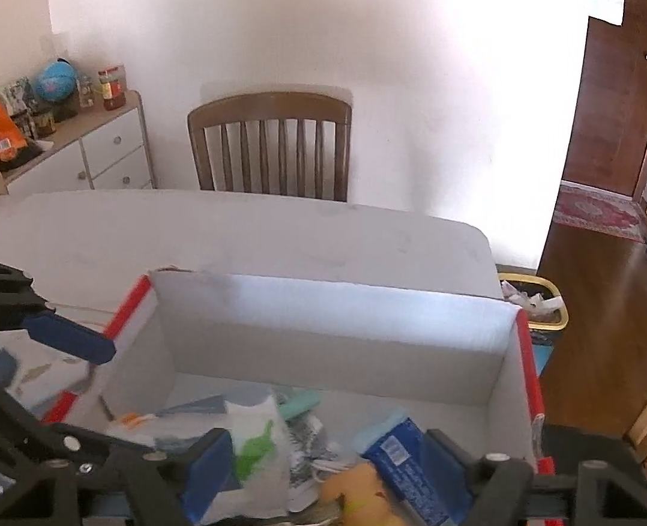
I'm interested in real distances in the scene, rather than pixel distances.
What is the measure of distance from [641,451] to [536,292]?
700 millimetres

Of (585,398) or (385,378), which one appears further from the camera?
(585,398)

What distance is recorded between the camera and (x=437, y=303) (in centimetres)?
29.6

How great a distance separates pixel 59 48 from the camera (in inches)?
49.03

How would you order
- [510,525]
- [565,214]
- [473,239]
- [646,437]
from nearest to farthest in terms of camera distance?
[510,525] → [473,239] → [646,437] → [565,214]

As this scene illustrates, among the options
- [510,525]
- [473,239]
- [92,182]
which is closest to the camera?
[510,525]

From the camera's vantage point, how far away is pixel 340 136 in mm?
1190

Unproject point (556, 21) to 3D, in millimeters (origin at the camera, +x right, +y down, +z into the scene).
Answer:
(586, -653, 921)

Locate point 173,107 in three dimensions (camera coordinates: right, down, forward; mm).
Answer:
(-476, -512, 1323)

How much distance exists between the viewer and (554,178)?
1.162 m

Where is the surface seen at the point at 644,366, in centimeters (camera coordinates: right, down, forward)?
(124.3, 34.8, 136.6)

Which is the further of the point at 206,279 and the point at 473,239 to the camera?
the point at 473,239

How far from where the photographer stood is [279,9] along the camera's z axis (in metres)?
1.093

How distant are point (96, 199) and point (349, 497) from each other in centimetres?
69.5

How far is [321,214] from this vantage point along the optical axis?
24.52 inches

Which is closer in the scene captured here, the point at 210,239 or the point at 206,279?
the point at 206,279

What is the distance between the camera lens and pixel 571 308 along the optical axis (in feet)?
5.422

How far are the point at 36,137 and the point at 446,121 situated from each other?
116.8cm

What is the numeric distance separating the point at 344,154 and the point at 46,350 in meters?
0.960

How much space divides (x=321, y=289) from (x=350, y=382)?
91mm

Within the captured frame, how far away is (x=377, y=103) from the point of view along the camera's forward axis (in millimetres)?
1193

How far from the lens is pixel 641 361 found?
4.549 ft

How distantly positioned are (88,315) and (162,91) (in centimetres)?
107.0
